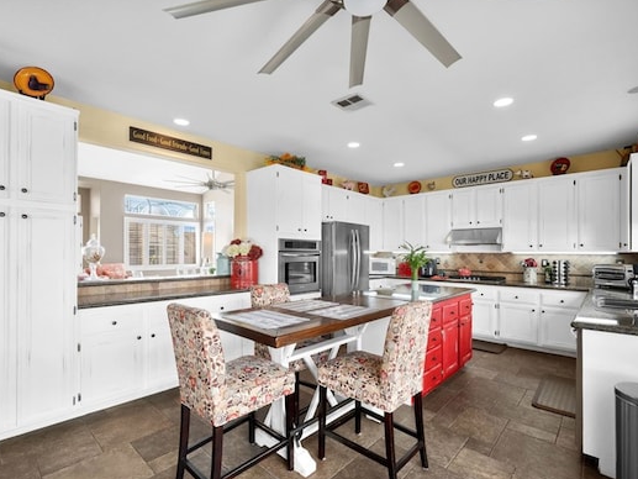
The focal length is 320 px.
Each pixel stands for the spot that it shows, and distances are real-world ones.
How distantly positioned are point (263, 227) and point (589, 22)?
3.34 metres

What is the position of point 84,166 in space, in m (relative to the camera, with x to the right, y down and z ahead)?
(-4.08, -1.27, 5.64)

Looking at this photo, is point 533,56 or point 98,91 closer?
point 533,56

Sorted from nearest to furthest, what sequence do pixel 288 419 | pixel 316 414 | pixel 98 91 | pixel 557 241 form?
pixel 288 419 < pixel 316 414 < pixel 98 91 < pixel 557 241

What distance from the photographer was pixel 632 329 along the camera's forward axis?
1.86 m

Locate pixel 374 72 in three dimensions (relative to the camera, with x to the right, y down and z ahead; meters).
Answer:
(0.42, -1.26, 2.47)

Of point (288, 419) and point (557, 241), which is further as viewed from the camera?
point (557, 241)

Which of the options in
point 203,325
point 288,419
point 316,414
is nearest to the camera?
point 203,325

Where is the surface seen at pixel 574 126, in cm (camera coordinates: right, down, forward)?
(273, -120, 347)

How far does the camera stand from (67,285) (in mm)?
2552

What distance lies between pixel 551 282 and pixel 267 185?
4.25 metres

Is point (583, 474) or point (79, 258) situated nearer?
point (583, 474)

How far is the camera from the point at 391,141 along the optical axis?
13.1ft

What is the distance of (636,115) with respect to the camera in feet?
10.4

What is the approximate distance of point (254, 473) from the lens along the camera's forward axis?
1.96 m

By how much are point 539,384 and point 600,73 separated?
287 centimetres

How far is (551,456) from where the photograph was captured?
6.98 ft

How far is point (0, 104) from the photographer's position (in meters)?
2.30

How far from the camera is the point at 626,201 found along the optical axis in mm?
3919

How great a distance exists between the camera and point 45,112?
249 cm

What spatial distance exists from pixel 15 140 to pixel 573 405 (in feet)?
16.3

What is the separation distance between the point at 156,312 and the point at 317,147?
271 centimetres

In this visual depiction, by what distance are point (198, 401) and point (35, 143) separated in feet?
7.56
